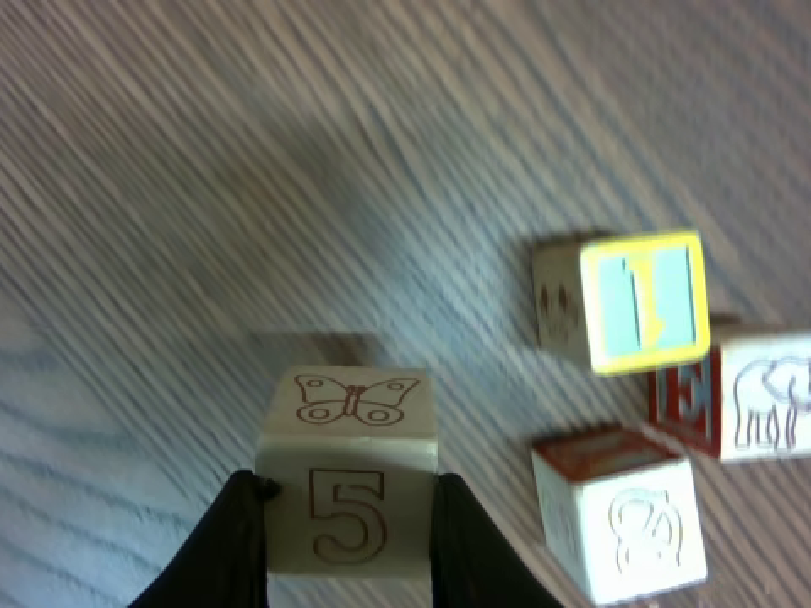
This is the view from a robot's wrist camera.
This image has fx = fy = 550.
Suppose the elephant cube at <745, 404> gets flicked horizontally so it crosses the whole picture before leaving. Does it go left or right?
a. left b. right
a
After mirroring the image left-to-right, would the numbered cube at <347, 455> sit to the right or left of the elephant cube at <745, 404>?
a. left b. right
b
